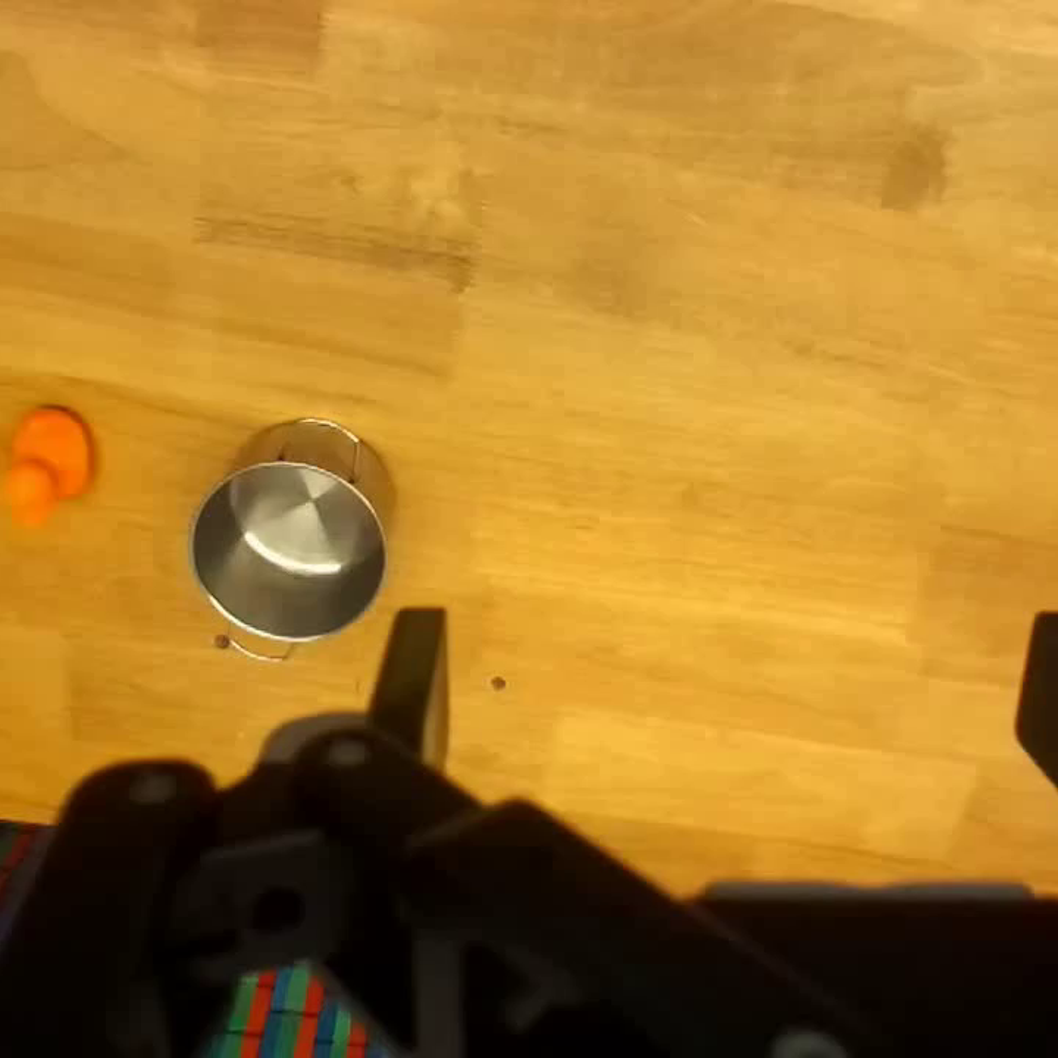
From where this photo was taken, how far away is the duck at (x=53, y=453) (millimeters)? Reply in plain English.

Looking through the camera, the duck at (x=53, y=453) is about 532 mm away.

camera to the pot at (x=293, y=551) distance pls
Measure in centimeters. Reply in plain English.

From the lens, the pot at (x=293, y=551) is about 58.5 cm away.

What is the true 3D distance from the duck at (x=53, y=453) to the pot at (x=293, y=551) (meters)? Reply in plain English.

Going straight from the duck at (x=53, y=453) to the pot at (x=293, y=551) covers 0.128 m.

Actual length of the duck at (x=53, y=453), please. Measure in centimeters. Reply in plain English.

The maximum extent of the duck at (x=53, y=453) is roughly 6.0 cm.

